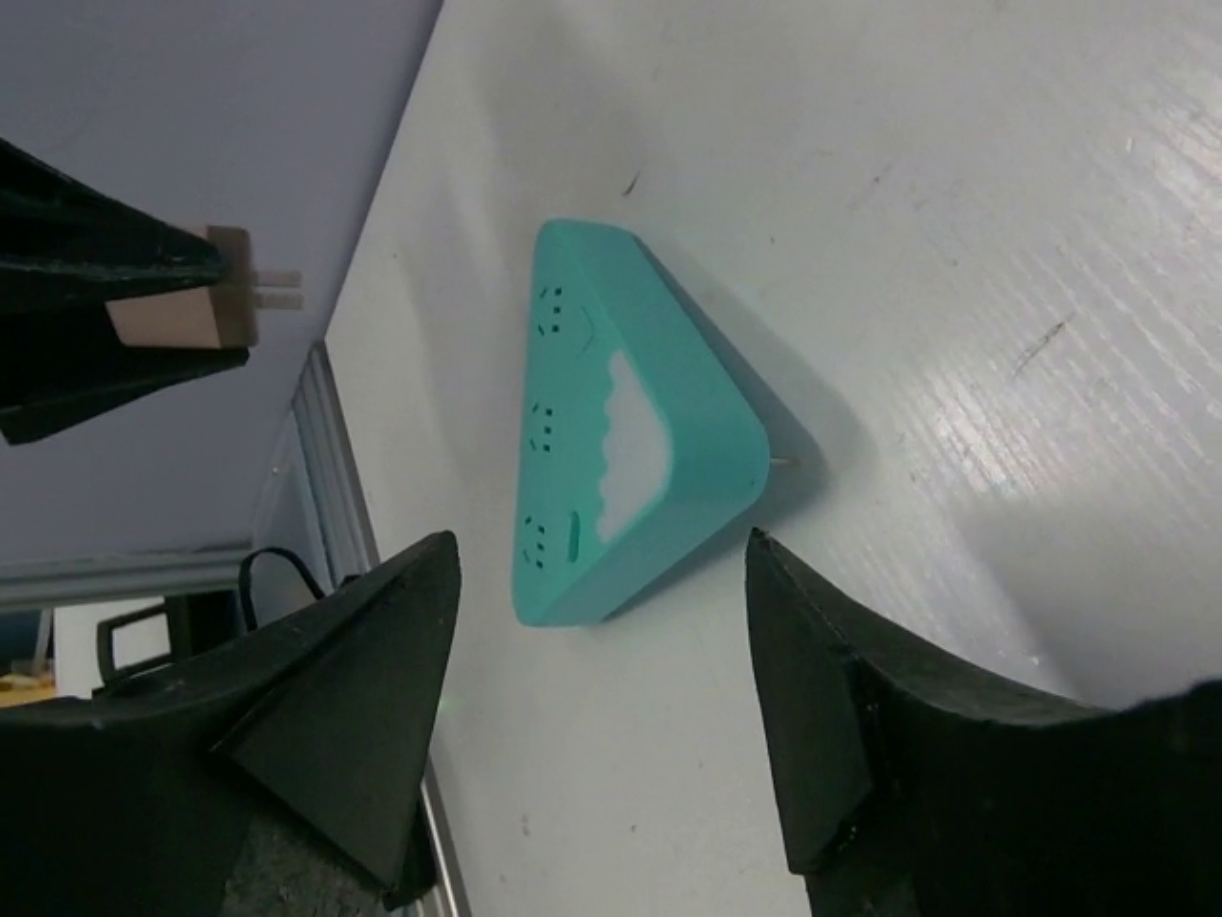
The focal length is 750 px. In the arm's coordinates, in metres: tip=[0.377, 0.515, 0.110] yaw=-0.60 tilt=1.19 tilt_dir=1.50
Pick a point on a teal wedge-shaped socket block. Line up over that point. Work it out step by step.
Teal wedge-shaped socket block: at (621, 411)
Where the gripper would land: (863, 534)
Gap right in the image ≈ -0.048 m
Gap up in the image ≈ 0.035 m
Image right, in the arm's axes = (cos(yaw), sin(yaw)) = (cos(-0.60), sin(-0.60)) = (0.825, -0.565)
Image up, in the arm's axes = (-sin(yaw), cos(yaw)) = (0.565, 0.825)
Move = gap right · image right + gap up · image up = -0.048 · (0.825, -0.565) + 0.035 · (0.565, 0.825) = (-0.020, 0.056) m
Goal = tip + move = (0.377, 0.515) + (-0.020, 0.056) = (0.357, 0.571) m
Distance to move = √((-0.020)² + 0.056²) = 0.059 m
Lined up already (within 0.02 m)? 0.059 ≥ 0.02, so no
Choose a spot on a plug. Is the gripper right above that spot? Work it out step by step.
Plug: at (191, 316)
Where the gripper would land: (863, 534)
Gap right in the image ≈ -0.174 m
Gap up in the image ≈ 0.072 m
Image right, in the arm's axes = (cos(yaw), sin(yaw)) = (cos(-0.60), sin(-0.60)) = (0.825, -0.565)
Image up, in the arm's axes = (-sin(yaw), cos(yaw)) = (0.565, 0.825)
Move = gap right · image right + gap up · image up = -0.174 · (0.825, -0.565) + 0.072 · (0.565, 0.825) = (-0.103, 0.158) m
Goal = tip + move = (0.377, 0.515) + (-0.103, 0.158) = (0.274, 0.673) m
Distance to move = √((-0.103)² + 0.158²) = 0.189 m
Lined up (within 0.02 m)? 0.189 ≥ 0.02, so no
